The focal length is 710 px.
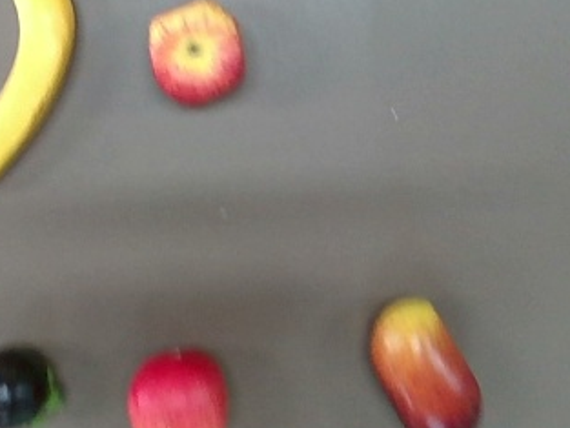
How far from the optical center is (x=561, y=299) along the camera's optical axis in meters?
0.568

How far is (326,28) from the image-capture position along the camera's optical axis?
1.675 feet

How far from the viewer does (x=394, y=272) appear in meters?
0.555

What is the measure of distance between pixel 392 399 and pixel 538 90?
248mm

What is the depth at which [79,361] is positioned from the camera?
0.555 meters

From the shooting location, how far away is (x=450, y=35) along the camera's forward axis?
0.518m

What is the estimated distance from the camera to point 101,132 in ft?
1.691

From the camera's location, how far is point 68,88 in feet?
1.660

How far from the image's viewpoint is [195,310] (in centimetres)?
55.2

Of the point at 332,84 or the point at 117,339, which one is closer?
the point at 332,84

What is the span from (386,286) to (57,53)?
0.300 metres

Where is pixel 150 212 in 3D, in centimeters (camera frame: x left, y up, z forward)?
(10.3, 0.1, 53.2)

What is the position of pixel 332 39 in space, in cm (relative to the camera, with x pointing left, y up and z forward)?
(-3.3, 12.5, 51.2)

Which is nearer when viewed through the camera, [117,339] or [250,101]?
[250,101]

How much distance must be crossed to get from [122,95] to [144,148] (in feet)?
0.139

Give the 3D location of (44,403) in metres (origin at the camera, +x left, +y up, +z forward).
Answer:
(0.183, -0.145, 0.522)

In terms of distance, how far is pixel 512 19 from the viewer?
51.8 centimetres

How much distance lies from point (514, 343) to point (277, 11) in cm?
31.1

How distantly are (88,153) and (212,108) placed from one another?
0.327ft

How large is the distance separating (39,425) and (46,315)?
97mm

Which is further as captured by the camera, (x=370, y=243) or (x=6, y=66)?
(x=370, y=243)
